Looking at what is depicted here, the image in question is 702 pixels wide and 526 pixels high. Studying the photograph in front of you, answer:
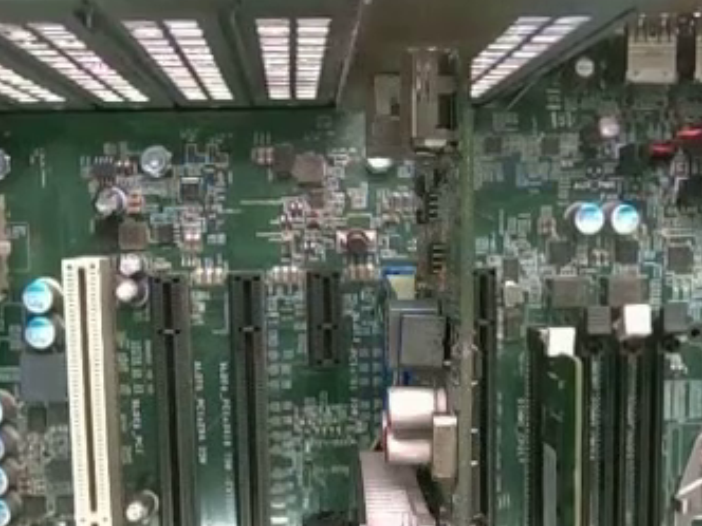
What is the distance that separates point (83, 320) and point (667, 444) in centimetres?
16.2

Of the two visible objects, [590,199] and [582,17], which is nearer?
[582,17]

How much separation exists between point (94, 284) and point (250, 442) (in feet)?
0.19

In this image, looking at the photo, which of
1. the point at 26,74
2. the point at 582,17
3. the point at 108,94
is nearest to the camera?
the point at 582,17

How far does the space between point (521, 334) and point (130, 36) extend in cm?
13.4

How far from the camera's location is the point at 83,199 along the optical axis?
0.22m

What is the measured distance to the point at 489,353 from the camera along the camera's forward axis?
22.3 centimetres

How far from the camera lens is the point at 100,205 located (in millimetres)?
210

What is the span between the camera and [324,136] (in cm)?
22.3

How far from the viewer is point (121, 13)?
0.12 meters

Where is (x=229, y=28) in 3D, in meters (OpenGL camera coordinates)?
(-0.019, 0.037, -0.133)

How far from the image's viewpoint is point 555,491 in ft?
0.74

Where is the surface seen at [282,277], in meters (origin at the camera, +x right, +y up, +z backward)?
(-0.018, -0.004, -0.223)

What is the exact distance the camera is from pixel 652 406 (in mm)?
226

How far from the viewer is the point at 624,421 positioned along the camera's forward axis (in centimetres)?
22.6

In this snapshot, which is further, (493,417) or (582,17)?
(493,417)

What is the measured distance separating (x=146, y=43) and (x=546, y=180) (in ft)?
0.40

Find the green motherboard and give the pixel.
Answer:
(309,271)
